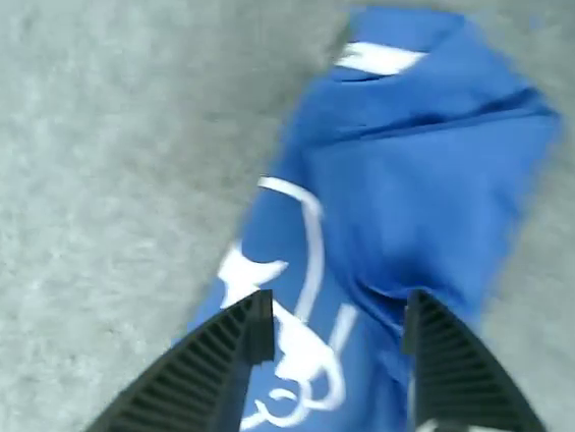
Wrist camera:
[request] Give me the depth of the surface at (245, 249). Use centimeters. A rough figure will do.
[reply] 22
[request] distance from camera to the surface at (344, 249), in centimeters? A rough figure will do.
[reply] 21
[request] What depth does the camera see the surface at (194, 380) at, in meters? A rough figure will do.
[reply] 0.09
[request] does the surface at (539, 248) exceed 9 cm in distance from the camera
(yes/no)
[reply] yes
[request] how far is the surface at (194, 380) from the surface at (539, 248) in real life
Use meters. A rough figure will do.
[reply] 0.18
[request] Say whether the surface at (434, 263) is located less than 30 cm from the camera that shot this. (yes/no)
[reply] yes
